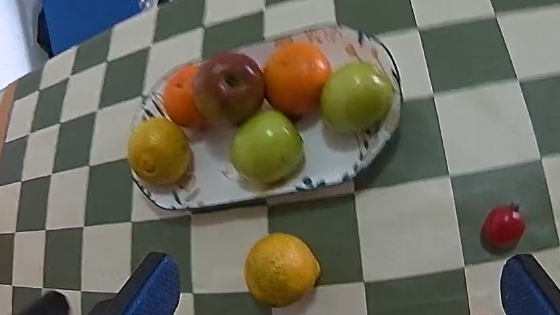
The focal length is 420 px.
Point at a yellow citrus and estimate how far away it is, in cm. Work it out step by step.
Pixel: (279, 268)
Edges: (254, 245), (303, 294)
Size in the image = √((303 - 254)² + (294 - 245)²) = 69 px
Real size ≈ 5.1 cm
Depth = focal length · real size / size in the image = 420 · 5.1 / 69 = 31.0 cm
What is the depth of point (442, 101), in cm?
35.9
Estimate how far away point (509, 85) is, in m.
0.35
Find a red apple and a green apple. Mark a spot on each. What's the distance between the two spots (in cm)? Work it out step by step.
Red apple: pixel (226, 87), depth ≈ 32.2 cm
Green apple: pixel (268, 146), depth ≈ 32.2 cm
Gap across the image ≈ 5.7 cm
Depth gap = 32.2 - 32.2 = 0.0 cm
Distance = √(gap across the image² + depth gap²) = √(5.7² + 0.0²) = 5.7 cm
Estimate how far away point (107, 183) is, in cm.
42.2
